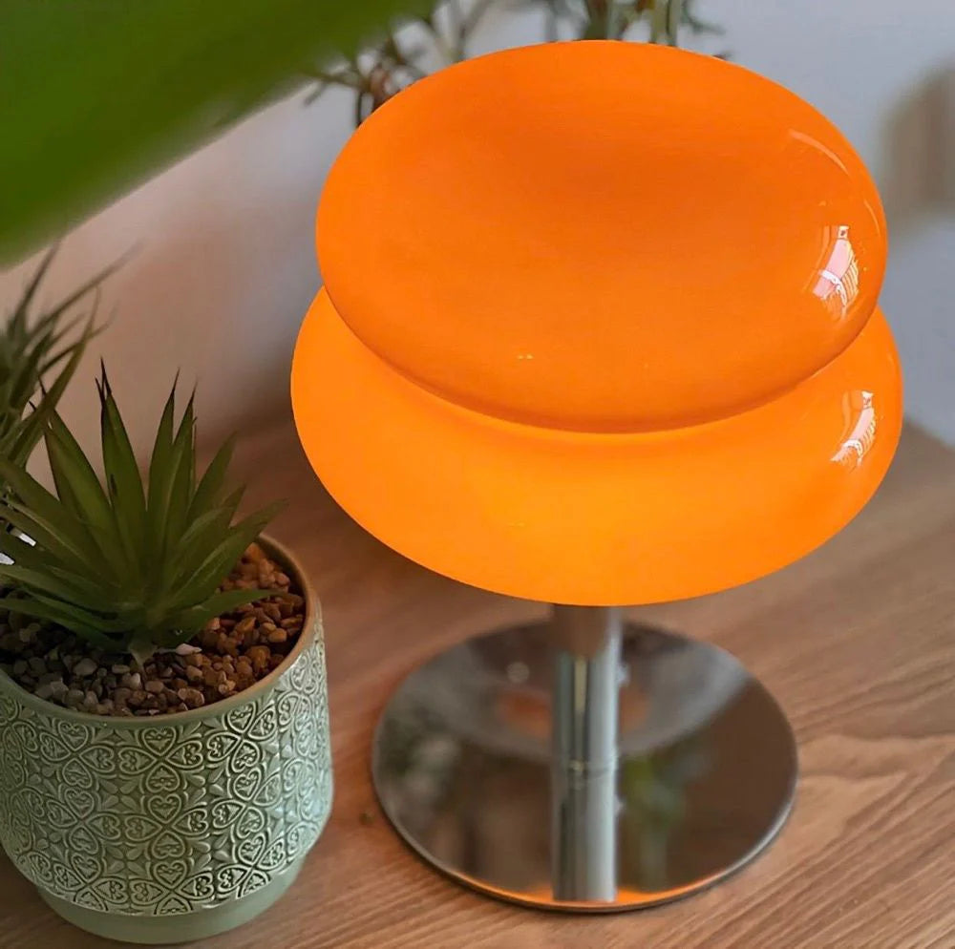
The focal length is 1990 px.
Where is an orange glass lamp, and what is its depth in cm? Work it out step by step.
Pixel: (593, 442)
Edges: (580, 903), (606, 48)
Span in pixels = √((606 − 580)² + (903 − 48)²) = 855 px
True span ≈ 25.8 cm
Distance from the camera = focal length × true span ÷ span in pixels = 1990 × 25.8 ÷ 855 = 60.0 cm
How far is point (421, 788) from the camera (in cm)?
78.3
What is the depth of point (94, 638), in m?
0.67
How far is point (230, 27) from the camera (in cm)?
28.4
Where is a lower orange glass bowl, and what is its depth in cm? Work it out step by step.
Pixel: (598, 476)
Edges: (311, 462), (875, 486)
Span in pixels = √((875 − 311)² + (486 − 462)²) = 565 px
True span ≈ 17.3 cm
Distance from the camera = focal length × true span ÷ span in pixels = 1990 × 17.3 ÷ 565 = 60.9 cm
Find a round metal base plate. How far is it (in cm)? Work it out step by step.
Pixel: (647, 793)
Edges: (372, 768), (794, 779)
Span in pixels = √((794 − 372)² + (779 − 768)²) = 422 px
True span ≈ 16.7 cm
Distance from the camera = focal length × true span ÷ span in pixels = 1990 × 16.7 ÷ 422 = 78.8 cm
